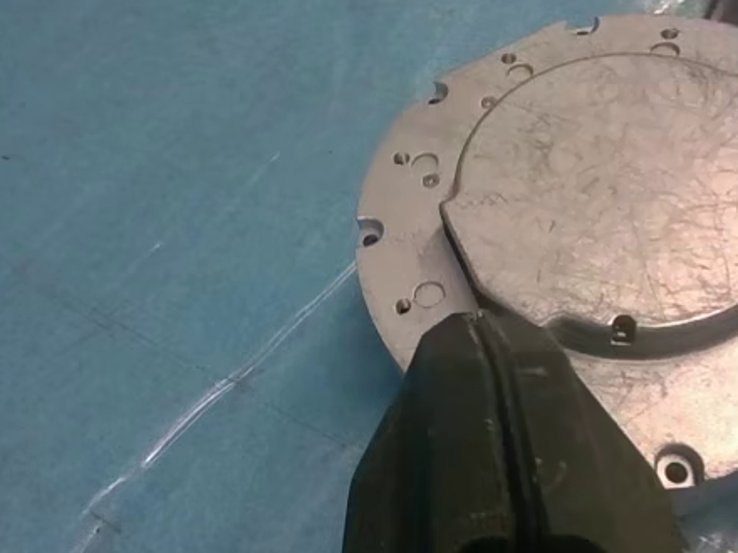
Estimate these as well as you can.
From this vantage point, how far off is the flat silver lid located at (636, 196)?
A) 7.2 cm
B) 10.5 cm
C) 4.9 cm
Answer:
B
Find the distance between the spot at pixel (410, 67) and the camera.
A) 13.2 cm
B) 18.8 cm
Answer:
B
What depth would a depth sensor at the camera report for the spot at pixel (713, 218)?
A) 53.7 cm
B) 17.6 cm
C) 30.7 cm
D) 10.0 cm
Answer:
D
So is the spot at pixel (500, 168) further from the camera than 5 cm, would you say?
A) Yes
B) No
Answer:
A
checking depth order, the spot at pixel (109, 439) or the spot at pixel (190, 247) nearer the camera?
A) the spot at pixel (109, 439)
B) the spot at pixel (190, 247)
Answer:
A
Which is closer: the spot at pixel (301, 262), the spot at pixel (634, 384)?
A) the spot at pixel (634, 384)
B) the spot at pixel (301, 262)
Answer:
A
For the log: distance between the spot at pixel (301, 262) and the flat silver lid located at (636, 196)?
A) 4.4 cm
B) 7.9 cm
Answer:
B
